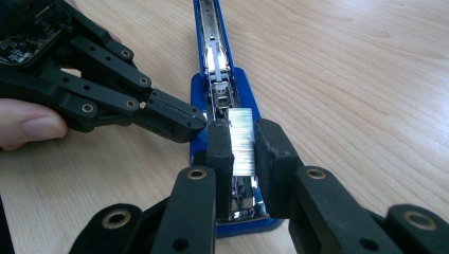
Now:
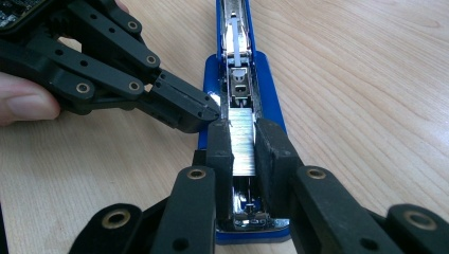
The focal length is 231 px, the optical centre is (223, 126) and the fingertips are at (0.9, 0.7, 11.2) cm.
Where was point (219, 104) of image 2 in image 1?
[205, 115]
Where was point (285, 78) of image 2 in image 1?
[262, 89]
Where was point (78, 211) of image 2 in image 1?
[83, 223]
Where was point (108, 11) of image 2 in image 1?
[104, 43]
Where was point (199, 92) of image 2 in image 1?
[187, 105]
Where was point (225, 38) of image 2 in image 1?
[206, 58]
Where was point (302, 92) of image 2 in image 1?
[278, 99]
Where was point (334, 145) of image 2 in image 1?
[309, 142]
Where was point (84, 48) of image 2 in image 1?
[83, 75]
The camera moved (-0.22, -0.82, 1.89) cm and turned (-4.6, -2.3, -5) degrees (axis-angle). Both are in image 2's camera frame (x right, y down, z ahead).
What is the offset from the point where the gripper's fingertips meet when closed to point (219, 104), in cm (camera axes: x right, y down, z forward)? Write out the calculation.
In image 1: (205, 115)
Lens distortion: small
With the camera's turn undone = (205, 115) rotated by (4.6, 2.3, 5) degrees = (216, 95)
Disparity in y = 95 - 104 = -9 px, too small to triangulate
Estimated depth: about 14.3 cm
Right of the camera = (x - centre x) * depth / focal length = (219 - 223) * 14.3 / 231 = -0.2 cm
Down from the camera = (y - centre y) * depth / focal length = (104 - 126) * 14.3 / 231 = -1.4 cm
From the fingertips = (right, down, depth) - fingertips = (-0.2, -1.4, 14.3) - (0.9, 0.7, 11.2) = (-1.1, -2.1, 3.1) cm
Between the fingers? no
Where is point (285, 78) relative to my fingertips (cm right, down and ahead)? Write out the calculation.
In image 1: (262, 89)
Lens distortion: small
With the camera's turn undone = (262, 89) rotated by (4.6, 2.3, 5) degrees = (276, 73)
Disparity in x = 276 - 285 = -9 px, too small to triangulate
Estimated depth: about 17.9 cm
Right of the camera = (x - centre x) * depth / focal length = (285 - 223) * 17.9 / 231 = 4.8 cm
Down from the camera = (y - centre y) * depth / focal length = (78 - 126) * 17.9 / 231 = -3.7 cm
From the fingertips = (right, down, depth) - fingertips = (4.8, -3.7, 17.9) - (0.9, 0.7, 11.2) = (3.9, -4.4, 6.7) cm
Between the fingers? no
